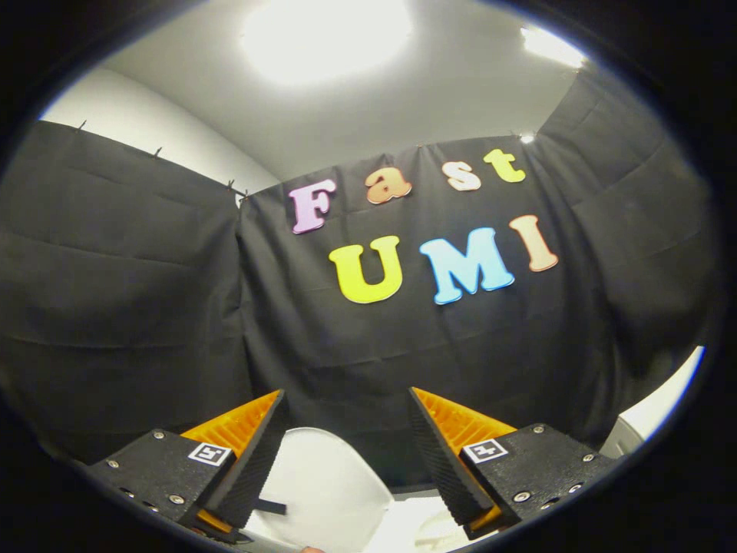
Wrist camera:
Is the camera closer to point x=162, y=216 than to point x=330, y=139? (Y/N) Y.
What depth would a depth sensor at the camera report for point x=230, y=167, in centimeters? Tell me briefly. The distance between the lens and point x=230, y=167 is 189.5 cm.
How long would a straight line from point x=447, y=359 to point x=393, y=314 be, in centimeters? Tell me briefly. Point x=393, y=314 lies at a distance from point x=447, y=359 of about 32.6 cm.
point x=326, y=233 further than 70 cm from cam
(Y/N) Y.
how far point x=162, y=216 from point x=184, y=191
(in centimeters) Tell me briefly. Going straight from point x=162, y=216 to point x=184, y=191 covers 28.6 cm.
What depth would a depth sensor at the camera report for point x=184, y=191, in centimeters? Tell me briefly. Point x=184, y=191 appears at a camera distance of 102.5 cm.
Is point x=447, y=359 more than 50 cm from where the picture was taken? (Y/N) Y.
